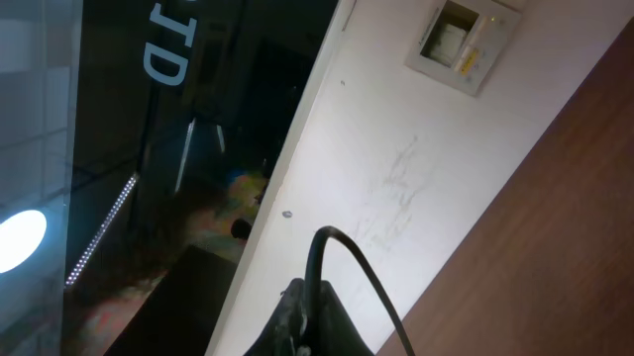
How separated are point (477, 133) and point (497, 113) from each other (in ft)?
0.14

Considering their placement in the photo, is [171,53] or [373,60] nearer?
[373,60]

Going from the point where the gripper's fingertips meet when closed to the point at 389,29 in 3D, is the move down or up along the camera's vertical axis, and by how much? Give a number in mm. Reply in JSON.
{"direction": "up", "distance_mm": 255}

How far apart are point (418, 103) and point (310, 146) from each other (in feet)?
0.64

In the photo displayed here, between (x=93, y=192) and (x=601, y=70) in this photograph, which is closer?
(x=601, y=70)

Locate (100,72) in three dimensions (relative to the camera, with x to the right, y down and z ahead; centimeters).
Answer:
(-39.6, -19.5, 59.1)

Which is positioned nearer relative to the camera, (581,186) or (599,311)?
(599,311)

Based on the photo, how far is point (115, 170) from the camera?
0.69 meters

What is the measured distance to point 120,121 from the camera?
0.64 m

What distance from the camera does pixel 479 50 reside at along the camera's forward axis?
0.46 m

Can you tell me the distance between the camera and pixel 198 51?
0.56 metres

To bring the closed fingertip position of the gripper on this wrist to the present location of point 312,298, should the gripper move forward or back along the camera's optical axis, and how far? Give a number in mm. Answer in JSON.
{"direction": "back", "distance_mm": 17}

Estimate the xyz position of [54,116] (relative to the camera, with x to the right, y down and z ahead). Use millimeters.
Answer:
(-489, -116, 601)

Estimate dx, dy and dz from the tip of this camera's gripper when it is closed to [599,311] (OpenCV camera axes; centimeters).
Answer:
(29.4, 10.3, 23.4)

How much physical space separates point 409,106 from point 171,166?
19.19 inches

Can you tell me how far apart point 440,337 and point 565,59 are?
48.7 centimetres

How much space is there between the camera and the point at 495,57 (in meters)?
0.46

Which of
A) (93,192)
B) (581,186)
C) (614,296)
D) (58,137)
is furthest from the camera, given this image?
(93,192)

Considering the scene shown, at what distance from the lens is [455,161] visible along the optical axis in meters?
0.55

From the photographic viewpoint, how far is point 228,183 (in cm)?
67.4

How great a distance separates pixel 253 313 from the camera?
76.1cm

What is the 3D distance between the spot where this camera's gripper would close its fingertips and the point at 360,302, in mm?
670

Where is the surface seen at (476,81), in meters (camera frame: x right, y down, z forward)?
(0.245, -0.144, 0.481)

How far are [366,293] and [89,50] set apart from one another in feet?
2.35

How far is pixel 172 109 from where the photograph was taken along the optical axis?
61.7cm

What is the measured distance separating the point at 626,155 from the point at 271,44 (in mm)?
508

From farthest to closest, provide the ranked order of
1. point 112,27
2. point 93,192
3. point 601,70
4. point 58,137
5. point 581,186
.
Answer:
point 93,192 → point 58,137 → point 112,27 → point 601,70 → point 581,186
